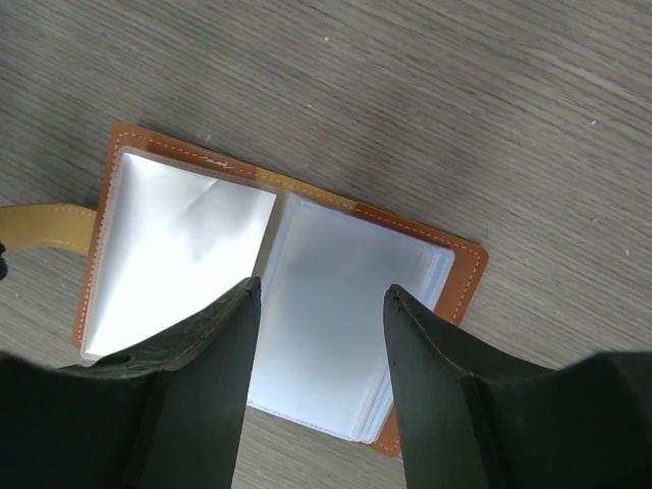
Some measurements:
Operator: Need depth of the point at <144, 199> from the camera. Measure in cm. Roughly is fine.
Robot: About 16 centimetres from the camera.
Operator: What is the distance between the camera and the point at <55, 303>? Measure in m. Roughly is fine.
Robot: I'd estimate 0.19 metres.
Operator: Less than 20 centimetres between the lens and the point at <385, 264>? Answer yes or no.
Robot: yes
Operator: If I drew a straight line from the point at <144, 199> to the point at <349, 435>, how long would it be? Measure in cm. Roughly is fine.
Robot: My estimate is 13 centimetres.
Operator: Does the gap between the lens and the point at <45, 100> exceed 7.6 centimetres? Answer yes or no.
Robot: yes
